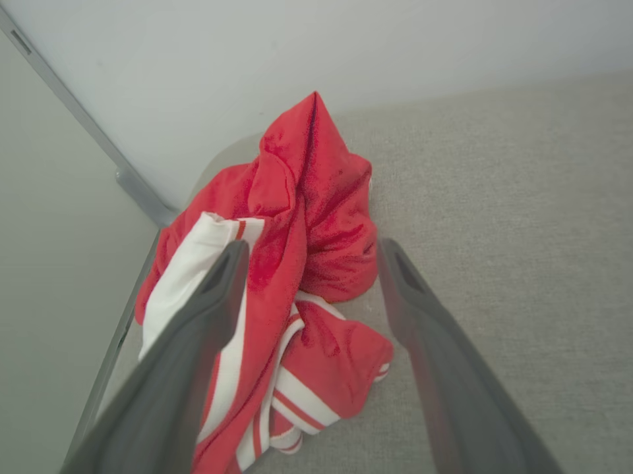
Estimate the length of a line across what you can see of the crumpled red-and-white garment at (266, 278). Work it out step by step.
True size ≈ 18.5 cm
Opposite edges: (226, 168), (321, 430)
Size in pixels = √((321 − 226)² + (430 − 168)²) = 279 px
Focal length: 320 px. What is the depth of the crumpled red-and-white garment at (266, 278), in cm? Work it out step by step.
Distance from the camera = focal length × true size / size in pixels = 320 × 18.5 / 279 = 21.2 cm
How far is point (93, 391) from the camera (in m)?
0.56
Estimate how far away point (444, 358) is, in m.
0.06
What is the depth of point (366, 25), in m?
0.45
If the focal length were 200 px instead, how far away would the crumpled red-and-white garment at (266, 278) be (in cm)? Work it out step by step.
Distance from the camera = focal length × true size / size in pixels = 200 × 18.5 / 279 = 13.3 cm
